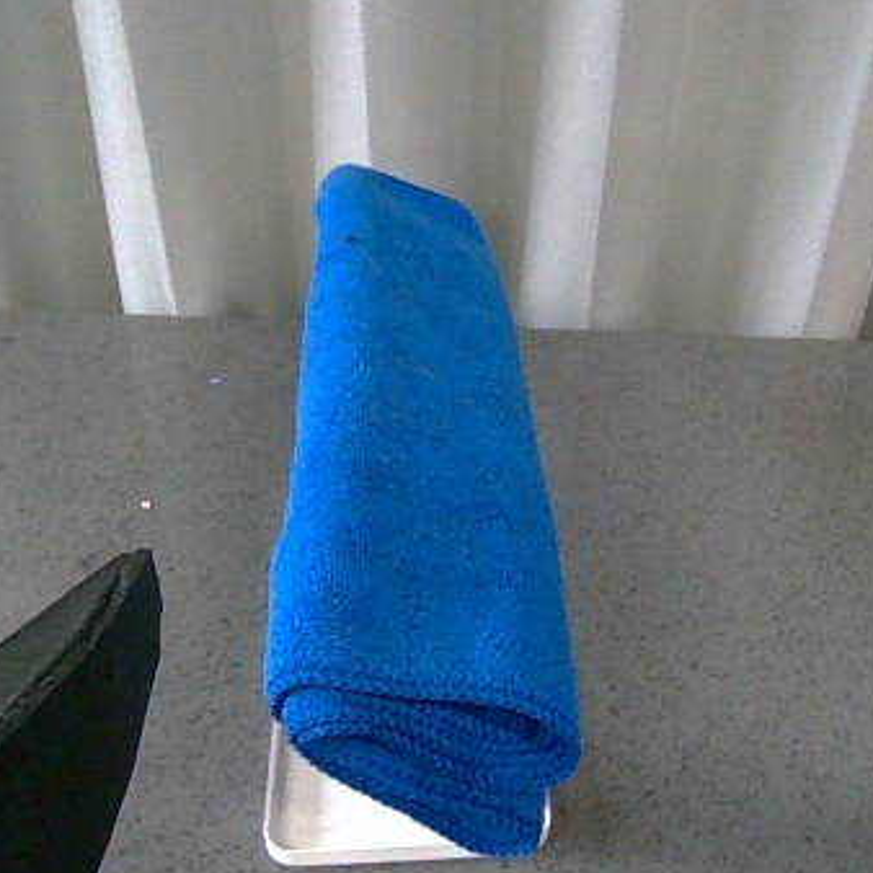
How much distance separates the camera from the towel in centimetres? about 34.7 centimetres
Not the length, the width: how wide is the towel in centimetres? about 9.4 centimetres
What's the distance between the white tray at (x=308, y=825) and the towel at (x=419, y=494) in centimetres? about 14.2 centimetres
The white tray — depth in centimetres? about 38.6 centimetres
